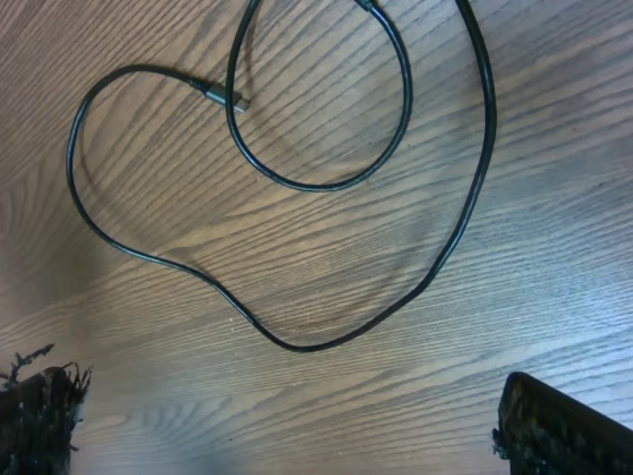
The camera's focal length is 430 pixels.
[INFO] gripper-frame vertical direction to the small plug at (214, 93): up
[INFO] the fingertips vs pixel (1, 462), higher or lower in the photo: higher
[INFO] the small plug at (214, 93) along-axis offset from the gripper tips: 22.9 cm
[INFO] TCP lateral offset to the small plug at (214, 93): 5.5 cm left
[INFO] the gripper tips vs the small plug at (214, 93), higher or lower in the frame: lower
